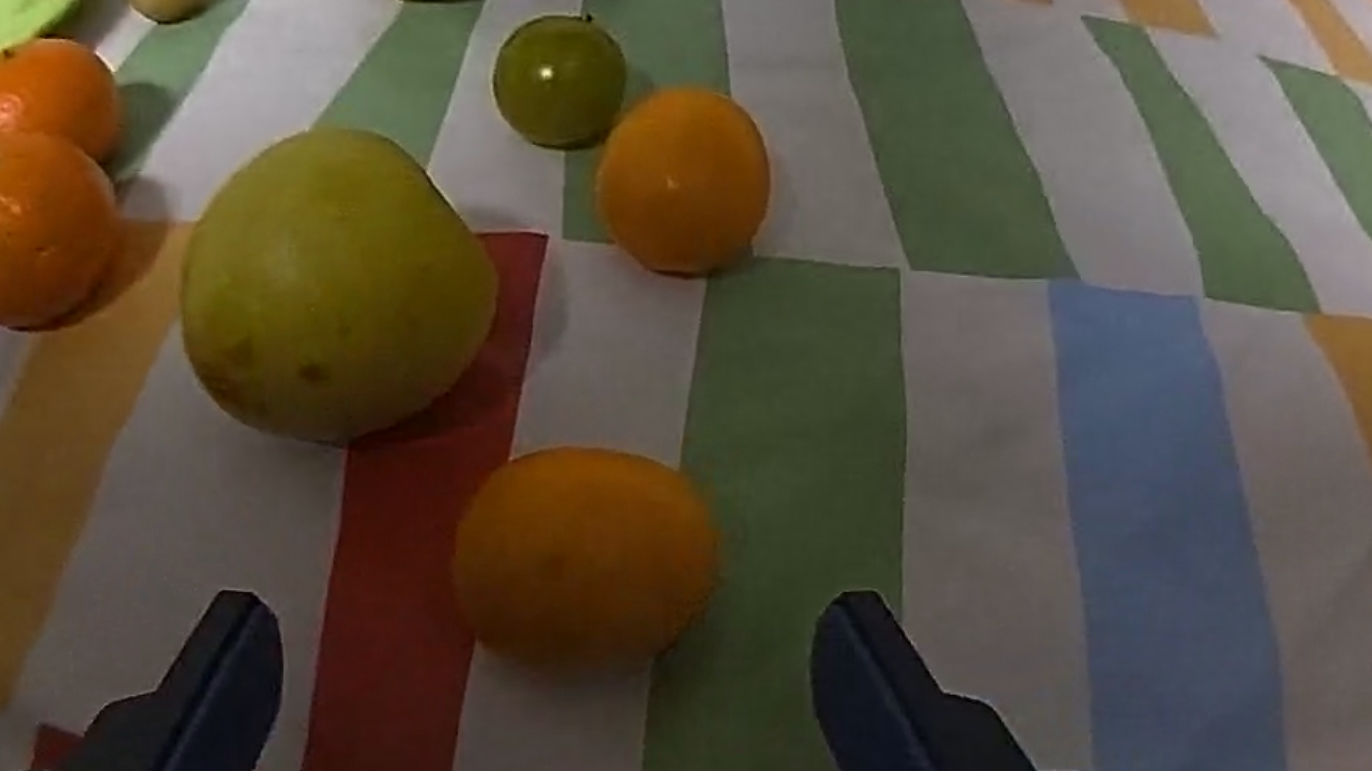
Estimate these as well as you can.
(1) Sweeping your eyes across this photo in one direction, from which side, right or left, should you start so that the green fruit located at [338, 290] is seen before the small orange located at [27, 206]?
Solution: Right.
(2) Which vertical rule-of-thirds line is the small orange located at [27, 206] nearer to: right or left?
Solution: Left.
